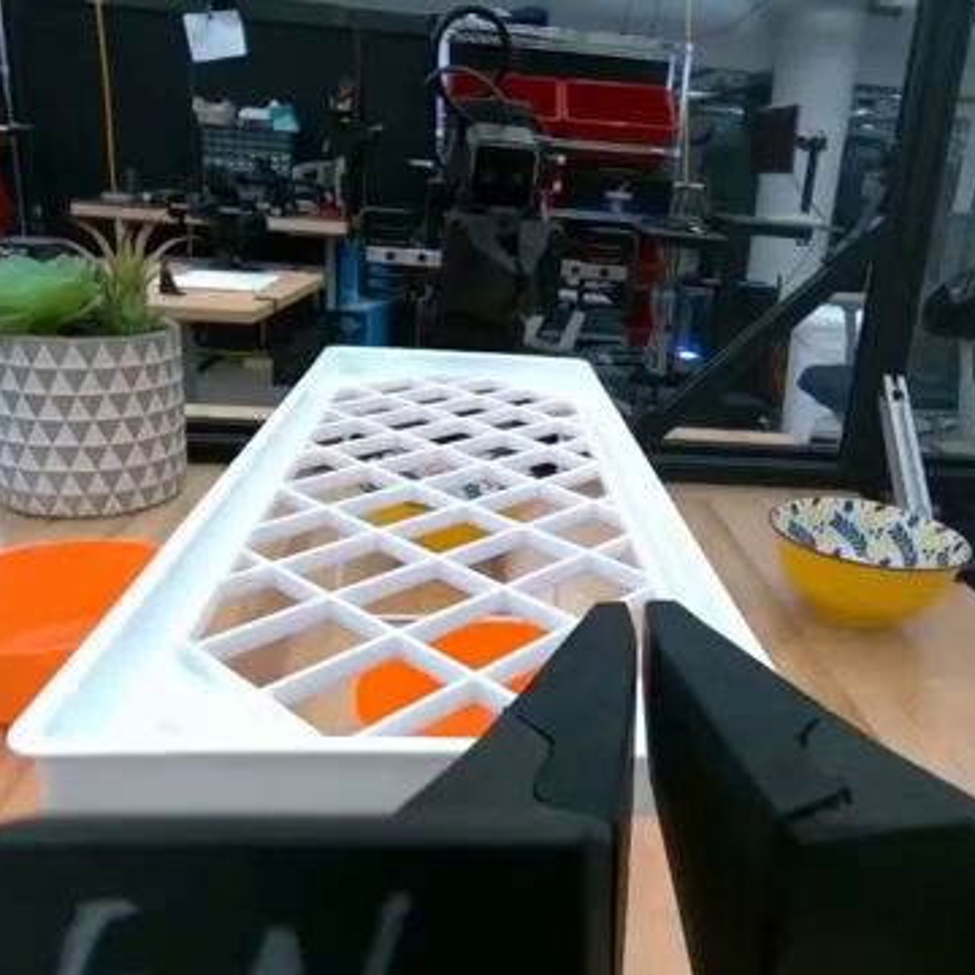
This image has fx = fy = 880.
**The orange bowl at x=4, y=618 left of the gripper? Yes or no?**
Yes.

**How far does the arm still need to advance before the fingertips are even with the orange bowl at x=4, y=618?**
Approx. 28.6 cm.

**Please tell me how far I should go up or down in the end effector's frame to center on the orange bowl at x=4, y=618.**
Down: 14.8 cm.

